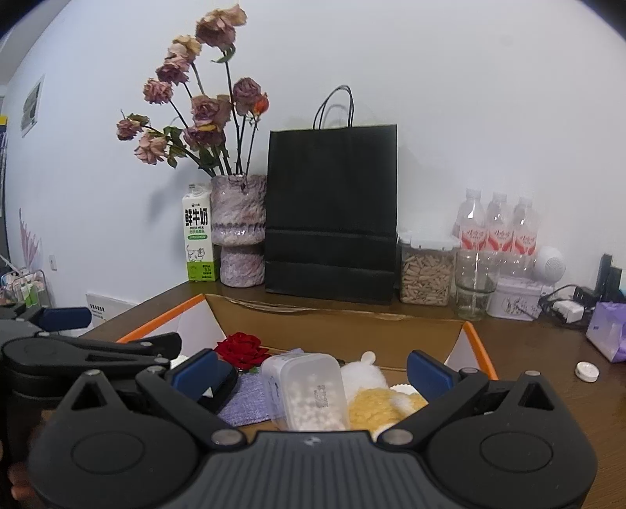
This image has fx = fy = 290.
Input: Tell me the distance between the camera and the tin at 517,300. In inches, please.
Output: ~17.5 inches.
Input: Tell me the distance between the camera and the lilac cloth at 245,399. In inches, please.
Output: ~10.5 inches.
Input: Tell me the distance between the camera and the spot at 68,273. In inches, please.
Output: ~42.0 inches.
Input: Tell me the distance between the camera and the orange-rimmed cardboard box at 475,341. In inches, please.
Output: ~9.7 inches.
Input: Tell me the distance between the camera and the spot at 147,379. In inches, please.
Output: ~3.0 inches.
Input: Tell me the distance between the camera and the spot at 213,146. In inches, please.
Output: ~19.8 inches.
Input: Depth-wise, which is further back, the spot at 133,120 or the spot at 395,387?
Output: The spot at 133,120.
